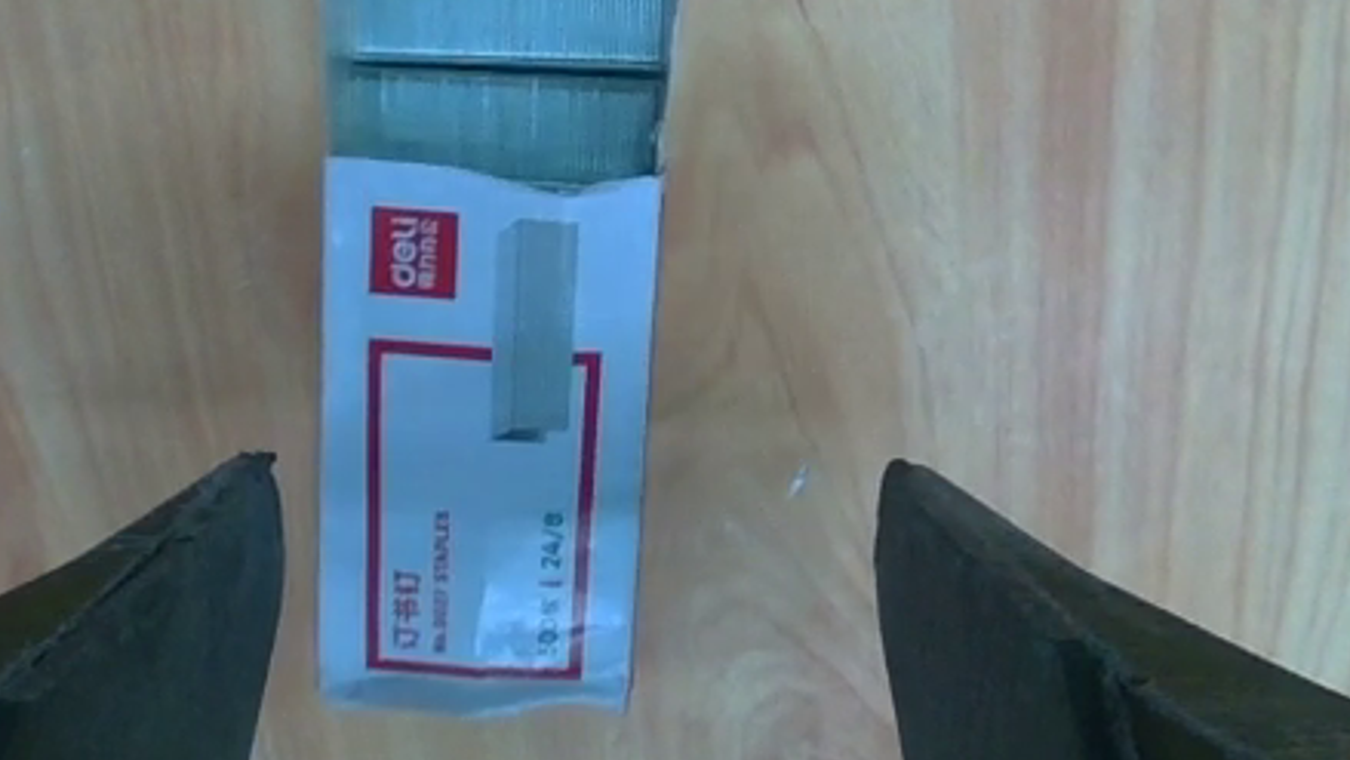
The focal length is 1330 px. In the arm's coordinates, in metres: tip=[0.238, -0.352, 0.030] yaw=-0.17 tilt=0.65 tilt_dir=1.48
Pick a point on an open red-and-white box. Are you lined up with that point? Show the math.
Open red-and-white box: pixel (487, 478)
Going straight down, the gripper lands at: (580, 472)
Error right in the picture ≈ -0.011 m
Error up in the picture ≈ -0.001 m
Picture right, in the arm's axes = (cos(yaw), sin(yaw)) = (cos(-0.17), sin(-0.17)) = (0.986, -0.169)
Picture up, in the arm's axes = (-sin(yaw), cos(yaw)) = (0.169, 0.986)
Move = error right × picture right + error up × picture up = -0.011 × (0.986, -0.169) + (-0.001) × (0.169, 0.986) = (-0.011, 0.001) m
Goal = tip + move = (0.238, -0.352) + (-0.011, 0.001) = (0.227, -0.351) m
Distance to move = √((-0.011)² + 0.001²) = 0.011 m
Lined up (within 0.02 m)? 0.011 < 0.02, so yes
